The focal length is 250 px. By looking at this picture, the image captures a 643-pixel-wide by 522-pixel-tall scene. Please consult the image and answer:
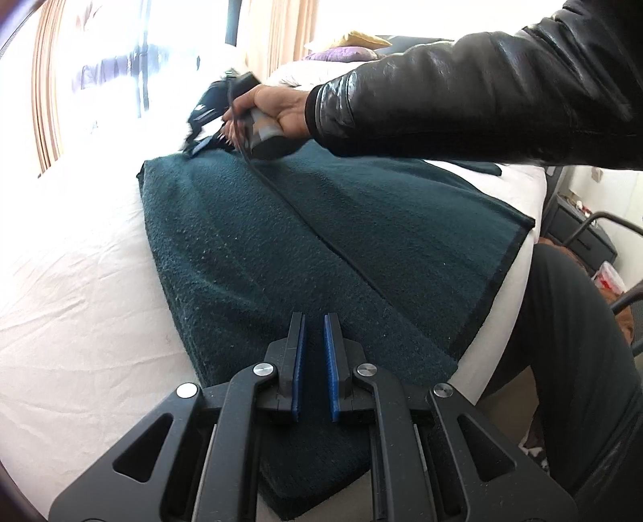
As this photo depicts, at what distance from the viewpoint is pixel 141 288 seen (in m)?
0.15

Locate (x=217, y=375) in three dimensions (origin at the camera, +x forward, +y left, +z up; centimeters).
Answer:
(10.2, 4.7, -5.6)

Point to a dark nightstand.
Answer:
[583, 237]

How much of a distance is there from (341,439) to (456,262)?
0.18 meters

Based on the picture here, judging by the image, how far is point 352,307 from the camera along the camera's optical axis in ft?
0.48

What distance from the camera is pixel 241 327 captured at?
0.13m

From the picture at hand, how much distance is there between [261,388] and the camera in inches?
2.78

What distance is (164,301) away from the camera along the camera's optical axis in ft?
0.47

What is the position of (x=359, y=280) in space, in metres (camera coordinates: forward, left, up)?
(0.170, -0.030, -0.015)

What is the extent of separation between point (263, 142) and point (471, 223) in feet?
0.87

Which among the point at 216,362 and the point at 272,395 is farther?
the point at 216,362

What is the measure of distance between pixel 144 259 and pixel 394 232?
0.743 feet

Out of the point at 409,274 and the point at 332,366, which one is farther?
the point at 409,274

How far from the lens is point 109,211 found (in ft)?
0.73

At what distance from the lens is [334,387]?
0.237 ft

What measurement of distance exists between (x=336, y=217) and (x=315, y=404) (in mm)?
174

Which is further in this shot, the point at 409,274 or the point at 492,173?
the point at 492,173

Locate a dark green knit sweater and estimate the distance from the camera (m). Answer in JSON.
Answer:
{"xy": [306, 241], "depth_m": 0.191}

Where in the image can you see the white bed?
(72,281)

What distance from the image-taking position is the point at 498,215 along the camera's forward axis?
29.9 cm
